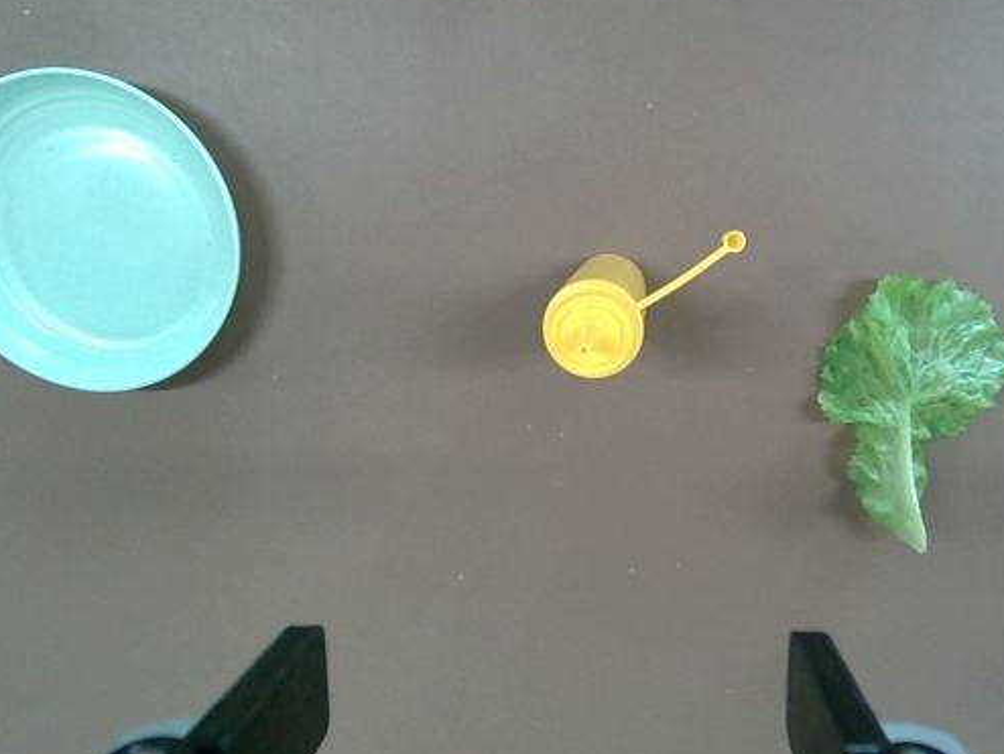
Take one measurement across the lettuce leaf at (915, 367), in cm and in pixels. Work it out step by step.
True span ≈ 13.9 cm
Edges: (857, 485), (955, 286)
Span in the image = sqrt((955 - 857)^2 + (485 - 286)^2) = 222 px
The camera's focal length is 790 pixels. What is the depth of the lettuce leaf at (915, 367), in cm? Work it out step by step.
Depth = focal length * true span / span in the image = 790 * 13.9 / 222 = 49.5 cm
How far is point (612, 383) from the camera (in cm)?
51.9
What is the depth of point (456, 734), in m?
0.588
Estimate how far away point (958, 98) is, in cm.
47.1
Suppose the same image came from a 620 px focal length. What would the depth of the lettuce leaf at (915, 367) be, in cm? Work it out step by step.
Depth = focal length * true span / span in the image = 620 * 13.9 / 222 = 38.8 cm
